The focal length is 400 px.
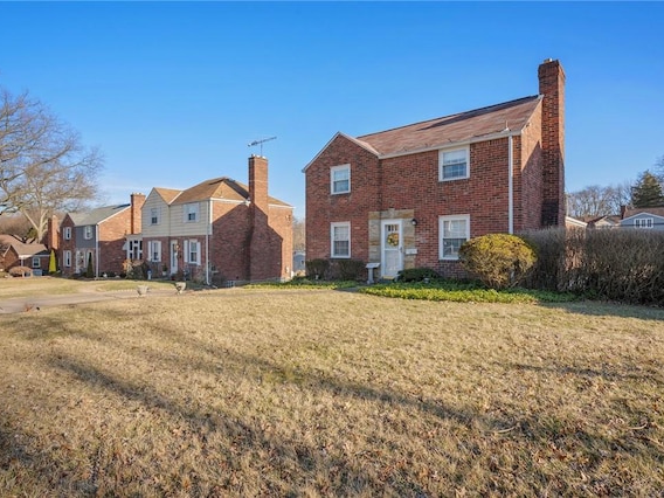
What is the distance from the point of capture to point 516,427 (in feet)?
11.8

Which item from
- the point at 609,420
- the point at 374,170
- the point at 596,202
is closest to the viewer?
the point at 609,420

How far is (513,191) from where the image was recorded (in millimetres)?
13436

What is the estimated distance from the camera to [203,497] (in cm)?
286

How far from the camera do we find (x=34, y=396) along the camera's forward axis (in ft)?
16.0

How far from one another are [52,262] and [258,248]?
29397mm

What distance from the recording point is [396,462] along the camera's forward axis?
3.17 metres

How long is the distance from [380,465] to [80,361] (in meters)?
5.30

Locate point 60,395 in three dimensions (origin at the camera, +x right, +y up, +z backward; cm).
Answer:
(-334, -180, -488)

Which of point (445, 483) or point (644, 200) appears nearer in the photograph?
point (445, 483)

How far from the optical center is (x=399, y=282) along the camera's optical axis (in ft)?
48.2

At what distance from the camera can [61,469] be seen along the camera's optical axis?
10.8ft

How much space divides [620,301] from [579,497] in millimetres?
9372

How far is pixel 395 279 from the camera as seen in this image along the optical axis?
15.5 m

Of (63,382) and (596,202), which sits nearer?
(63,382)

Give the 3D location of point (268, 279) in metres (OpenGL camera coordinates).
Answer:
(-4.25, -2.06, -26.57)

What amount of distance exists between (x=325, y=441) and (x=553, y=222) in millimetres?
14779

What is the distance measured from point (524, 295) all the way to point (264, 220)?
1909 cm

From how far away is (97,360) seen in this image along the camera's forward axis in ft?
20.4

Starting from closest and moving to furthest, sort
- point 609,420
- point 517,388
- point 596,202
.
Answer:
point 609,420 < point 517,388 < point 596,202

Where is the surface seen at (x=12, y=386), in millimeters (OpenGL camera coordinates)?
(-4278, -1837, -5314)

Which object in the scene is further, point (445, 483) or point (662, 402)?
point (662, 402)

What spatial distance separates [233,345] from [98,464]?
3.37 metres
